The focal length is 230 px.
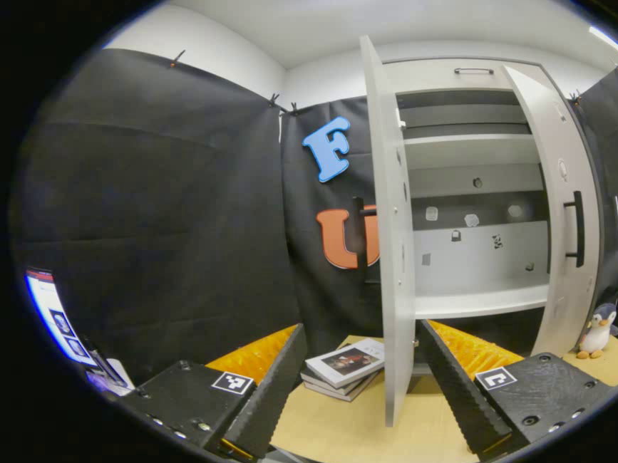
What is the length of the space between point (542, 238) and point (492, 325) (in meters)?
0.37

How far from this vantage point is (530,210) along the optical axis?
0.45 meters

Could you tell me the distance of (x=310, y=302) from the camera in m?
1.09

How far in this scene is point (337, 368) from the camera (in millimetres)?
566

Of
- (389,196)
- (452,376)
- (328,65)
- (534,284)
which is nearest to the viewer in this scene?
(452,376)

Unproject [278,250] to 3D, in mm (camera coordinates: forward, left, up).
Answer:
(1017, 140, -95)

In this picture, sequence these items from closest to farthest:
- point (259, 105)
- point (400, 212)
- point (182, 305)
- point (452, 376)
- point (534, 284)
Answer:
point (452, 376)
point (400, 212)
point (534, 284)
point (182, 305)
point (259, 105)

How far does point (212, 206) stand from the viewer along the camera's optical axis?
783mm

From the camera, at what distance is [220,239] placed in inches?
31.65

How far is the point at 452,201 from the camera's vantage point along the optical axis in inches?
22.76

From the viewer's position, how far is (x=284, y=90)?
154.1 centimetres

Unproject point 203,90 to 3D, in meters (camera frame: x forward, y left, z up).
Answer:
(0.680, 0.475, 0.619)

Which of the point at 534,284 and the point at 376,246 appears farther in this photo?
the point at 376,246

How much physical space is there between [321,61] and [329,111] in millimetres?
958

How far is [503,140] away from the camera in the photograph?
0.34 m

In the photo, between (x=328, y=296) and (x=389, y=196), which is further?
(x=328, y=296)

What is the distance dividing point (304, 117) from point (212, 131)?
51.9 cm

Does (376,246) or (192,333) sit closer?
(192,333)

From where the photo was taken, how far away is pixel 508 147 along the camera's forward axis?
362 mm

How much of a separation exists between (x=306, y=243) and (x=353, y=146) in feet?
1.83

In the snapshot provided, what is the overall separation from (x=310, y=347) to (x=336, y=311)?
1.080 feet

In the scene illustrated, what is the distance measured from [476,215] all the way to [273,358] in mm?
688

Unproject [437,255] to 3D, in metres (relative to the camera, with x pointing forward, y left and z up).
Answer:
(0.613, -0.388, -0.088)
